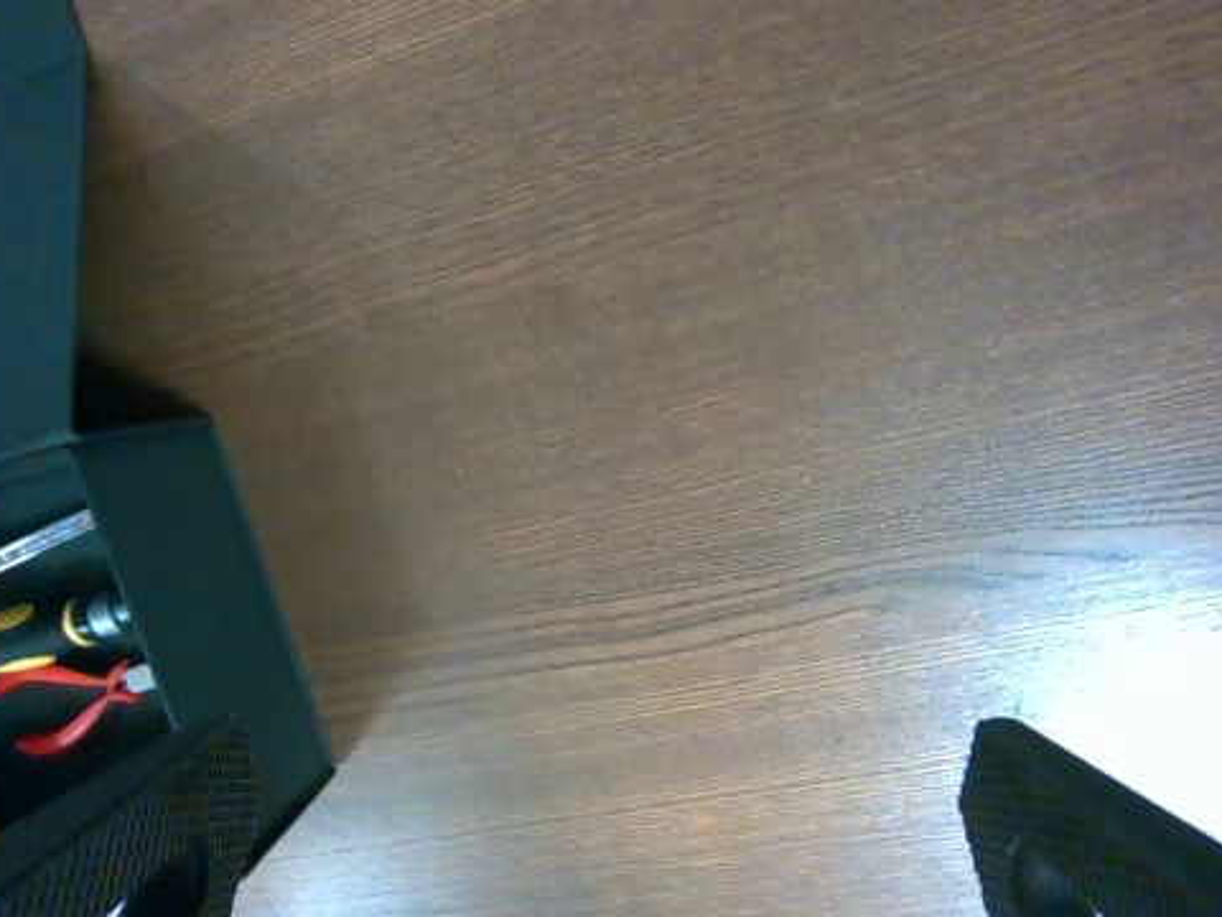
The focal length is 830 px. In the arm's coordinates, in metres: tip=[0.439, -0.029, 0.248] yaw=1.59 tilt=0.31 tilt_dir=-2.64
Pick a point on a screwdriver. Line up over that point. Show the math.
Screwdriver: at (14, 640)
Spot straight below the gripper: (701, 444)
Error right in the image ≈ -0.316 m
Error up in the image ≈ -0.095 m
Image right, in the arm's axes = (cos(yaw), sin(yaw)) = (cos(1.59), sin(1.59)) = (-0.019, 1.000)
Image up, in the arm's axes = (-sin(yaw), cos(yaw)) = (-1.000, -0.019)
Move = error right * image right + error up * image up = -0.316 * (-0.019, 1.000) + (-0.095) * (-1.000, -0.019) = (0.101, -0.314) m
Goal = tip + move = (0.439, -0.029) + (0.101, -0.314) = (0.540, -0.343) m
Length of the move = sqrt(0.101^2 + (-0.314)^2) = 0.330 m
Already lined up (within 0.02 m)? 0.330 >= 0.02, so no
